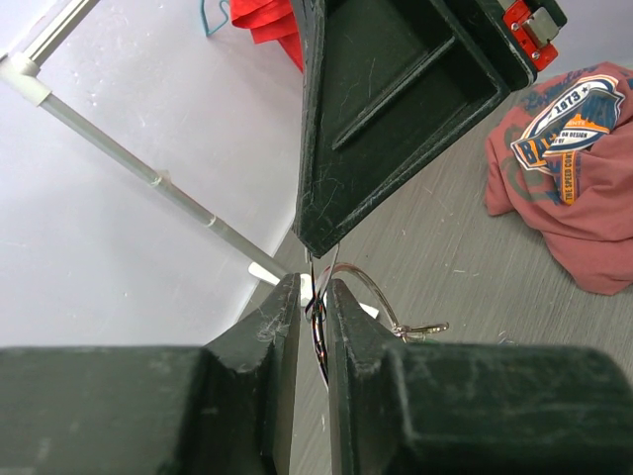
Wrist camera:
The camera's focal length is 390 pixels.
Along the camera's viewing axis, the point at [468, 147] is 698 mm out.
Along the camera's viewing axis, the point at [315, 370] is 656 mm out.
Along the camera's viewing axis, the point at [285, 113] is 888 mm out.
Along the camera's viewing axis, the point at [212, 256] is 824 mm out.
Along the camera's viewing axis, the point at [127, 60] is 663 mm out.
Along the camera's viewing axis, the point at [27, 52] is 416 mm out.
